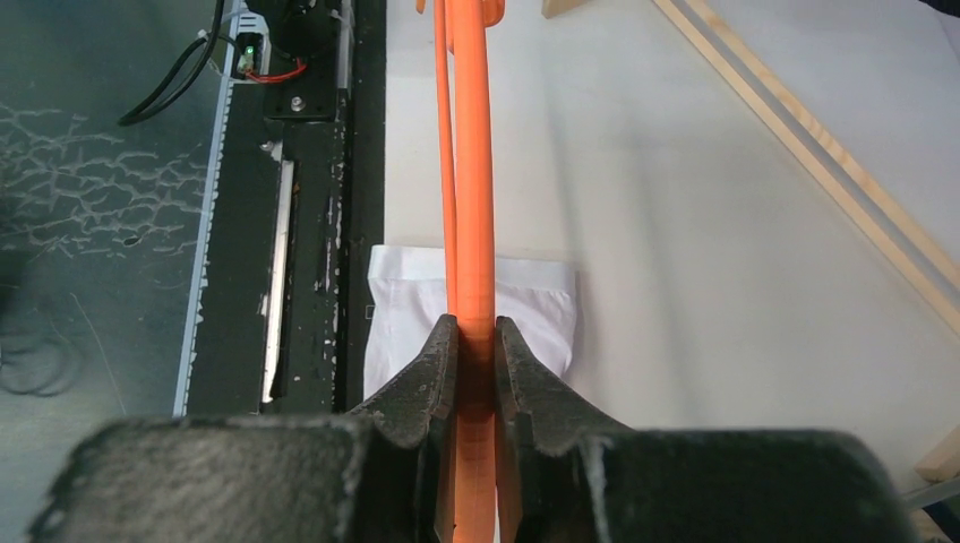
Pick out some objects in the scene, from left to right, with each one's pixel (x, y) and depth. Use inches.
1. white folded cloth: [406, 284], 16.7 in
2. wooden frame: [928, 268], 18.9 in

